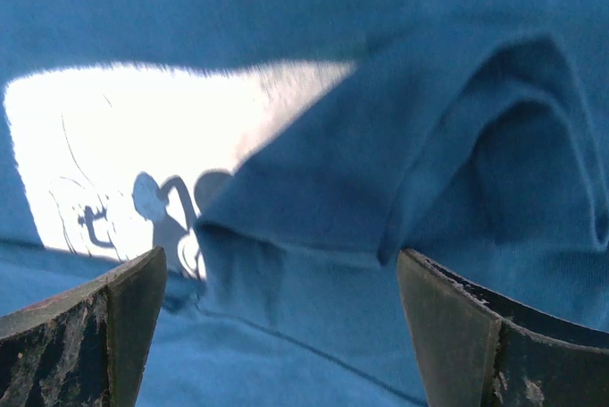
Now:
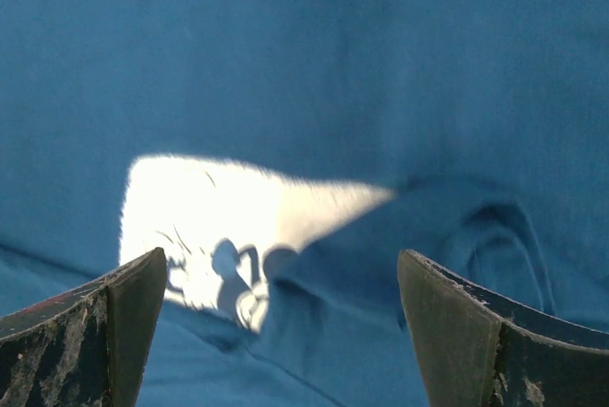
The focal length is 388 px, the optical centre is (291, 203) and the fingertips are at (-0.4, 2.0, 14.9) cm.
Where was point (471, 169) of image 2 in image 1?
[466, 3]
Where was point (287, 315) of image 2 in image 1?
[230, 263]
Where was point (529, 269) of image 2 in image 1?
[571, 148]
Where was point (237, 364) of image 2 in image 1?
[190, 323]
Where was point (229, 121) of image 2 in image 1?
[103, 4]
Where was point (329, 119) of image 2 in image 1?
out of view
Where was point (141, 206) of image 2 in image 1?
[33, 147]
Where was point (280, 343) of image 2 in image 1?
[232, 295]
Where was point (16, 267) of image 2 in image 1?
out of view
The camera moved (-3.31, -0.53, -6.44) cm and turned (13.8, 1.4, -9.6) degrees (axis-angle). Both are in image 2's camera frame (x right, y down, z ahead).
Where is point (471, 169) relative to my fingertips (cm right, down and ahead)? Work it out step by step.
In image 1: (466, 3)
Lens distortion: small
Corrected for the turn = (466, 3) rotated by (-13.8, -1.4, 9.6) degrees = (462, 138)
Disparity in y = 138 - 169 = -31 px
Pixels from centre = 138 - 203 = -65 px
Depth = (focal length * move down - pixels from centre * move ahead) / disparity = (388 * (-0.53) - (-65) * (-6.44)) / (-31) = (-205.64 - 418.6) / (-31) = -624.24 / (-31) = 20.1 cm
Right of the camera = (x - centre x) * depth / focal length = (471 - 291) * 20.1 / 388 = 9.3 cm
Down from the camera = (y - centre y) * depth / focal length = (169 - 203) * 20.1 / 388 = -1.8 cm
Offset = (right, down, depth) - fingertips = (9.3, -1.8, 20.1) - (-0.4, 2.0, 14.9) = (9.7, -3.8, 5.2) cm
Would the fingertips close on that exact spot? no
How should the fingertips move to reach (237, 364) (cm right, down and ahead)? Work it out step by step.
In image 1: (190, 323)
Lens distortion: small
Corrected for the turn = (190, 323) rotated by (-13.8, -1.4, 9.6) degrees = (139, 414)
Disparity in x = 139 - 237 = -98 px
Pixels from centre = 139 - 291 = -152 px
Depth = (focal length * move right - pixels from centre * move ahead) / disparity = (388 * (-3.31) - (-152) * (-6.44)) / (-98) = (-1284.28 - 978.88) / (-98) = -2263.16 / (-98) = 23.1 cm
Right of the camera = (x - centre x) * depth / focal length = (237 - 291) * 23.1 / 388 = -3.2 cm
Down from the camera = (y - centre y) * depth / focal length = (364 - 203) * 23.1 / 388 = 9.6 cm
Offset = (right, down, depth) - fingertips = (-3.2, 9.6, 23.1) - (-0.4, 2.0, 14.9) = (-2.8, 7.6, 8.2) cm
Would the fingertips close on that exact spot? no
